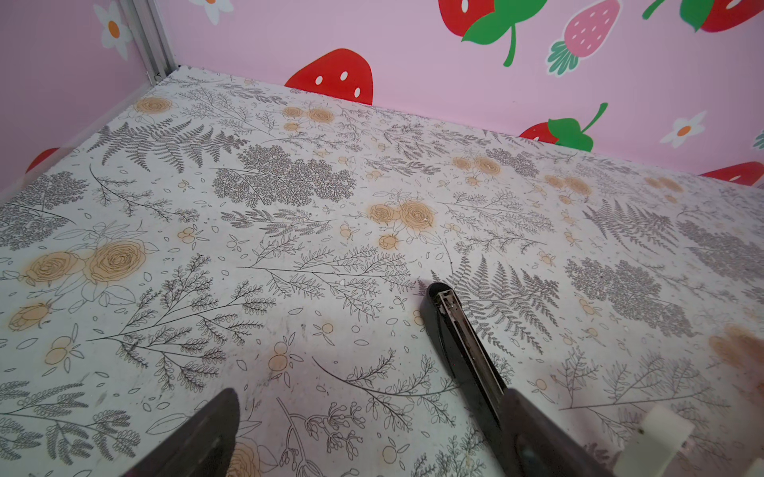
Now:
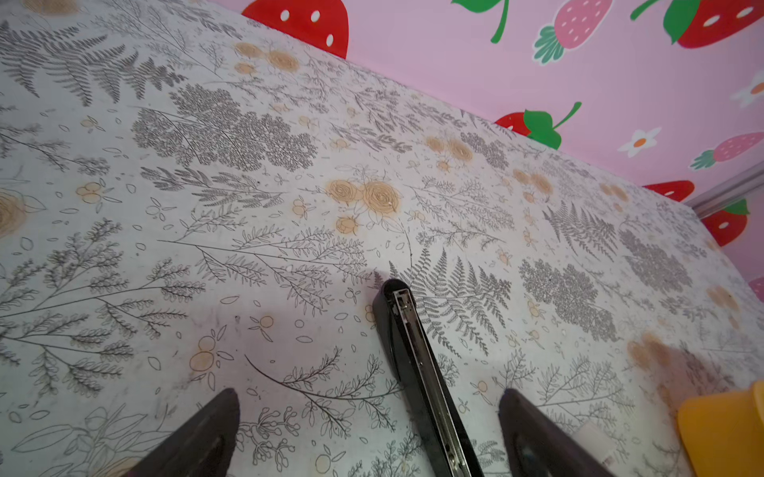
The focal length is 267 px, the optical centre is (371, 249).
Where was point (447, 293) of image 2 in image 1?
[491, 296]
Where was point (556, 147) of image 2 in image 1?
[589, 149]
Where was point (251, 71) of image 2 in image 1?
[296, 127]
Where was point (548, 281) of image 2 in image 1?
[599, 278]
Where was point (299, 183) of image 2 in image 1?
[343, 211]
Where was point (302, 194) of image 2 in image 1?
[347, 219]
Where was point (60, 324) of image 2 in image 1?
[173, 335]
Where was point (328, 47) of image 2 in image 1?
[357, 97]
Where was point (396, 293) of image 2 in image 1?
[442, 295]
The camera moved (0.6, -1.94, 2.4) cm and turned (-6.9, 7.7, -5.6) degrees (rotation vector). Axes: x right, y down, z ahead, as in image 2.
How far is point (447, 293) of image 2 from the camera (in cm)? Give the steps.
In image 1: (491, 296)
Lens distortion: small
With the camera's turn undone = (491, 296) rotated by (6.9, -7.7, 5.6) degrees = (445, 271)
Disparity in y = 271 − 293 = -22 px
Pixels from centre = 271 − 249 = 22 px
Depth = (focal length × move down − pixels from centre × move ahead) / disparity = (267 × (-1.94) − 22 × 2.4) / (-22) = (-517.98 − 52.8) / (-22) = -570.78 / (-22) = 25.9 cm
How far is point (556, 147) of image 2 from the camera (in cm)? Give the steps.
In image 1: (589, 149)
Lens distortion: small
With the camera's turn undone = (589, 149) rotated by (6.9, -7.7, 5.6) degrees = (552, 142)
Disparity in y = 142 − 147 = -5 px, too small to triangulate
Depth ≈ 53.4 cm
